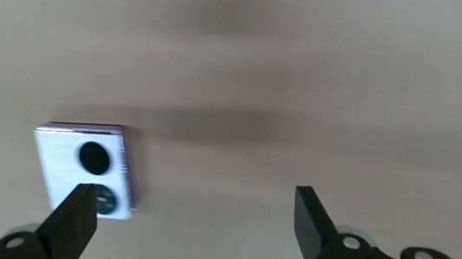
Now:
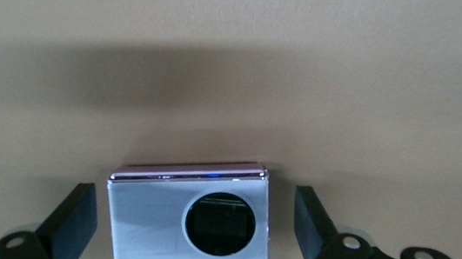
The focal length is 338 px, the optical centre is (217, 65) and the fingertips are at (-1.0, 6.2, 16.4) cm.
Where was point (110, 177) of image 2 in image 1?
[35, 129]
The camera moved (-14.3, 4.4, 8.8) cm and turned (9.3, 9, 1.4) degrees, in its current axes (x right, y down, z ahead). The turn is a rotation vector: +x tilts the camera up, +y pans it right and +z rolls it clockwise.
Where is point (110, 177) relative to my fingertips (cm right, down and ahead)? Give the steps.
In image 1: (35, 129)
Lens distortion: small
Corrected for the turn = (35, 129) rotated by (-9.3, -9, -1.4) degrees = (-50, 205)
Disparity in x = -50 - 110 = -160 px
Pixels from centre = -50 - 217 = -267 px
Depth = (focal length * move right - pixels from centre * move ahead) / disparity = (338 * (-14.3) - (-267) * 8.8) / (-160) = (-4833.4 - (-2349.6)) / (-160) = -2483.8 / (-160) = 15.5 cm
Right of the camera = (x - centre x) * depth / focal length = (110 - 217) * 15.5 / 338 = -4.9 cm
Down from the camera = (y - centre y) * depth / focal length = (177 - 65) * 15.5 / 338 = 5.1 cm
Offset = (right, down, depth) - fingertips = (-4.9, 5.1, 15.5) - (-1.0, 6.2, 16.4) = (-3.9, -1.1, -0.9) cm
Between the fingers? maybe
